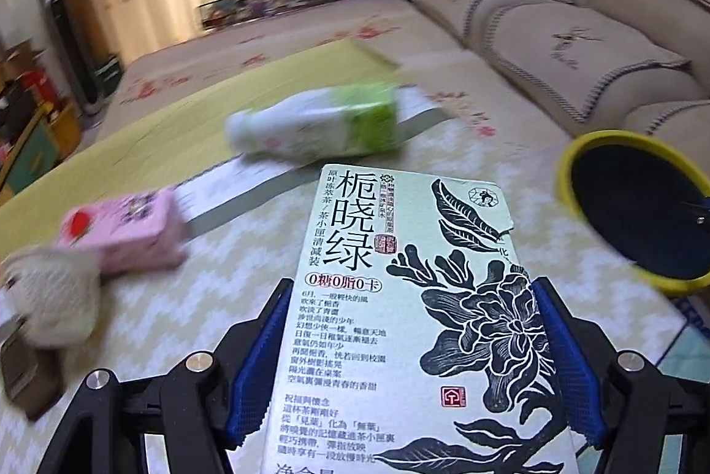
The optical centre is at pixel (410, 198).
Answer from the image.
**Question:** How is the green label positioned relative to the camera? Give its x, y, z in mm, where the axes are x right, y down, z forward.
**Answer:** (-31, -57, 293)

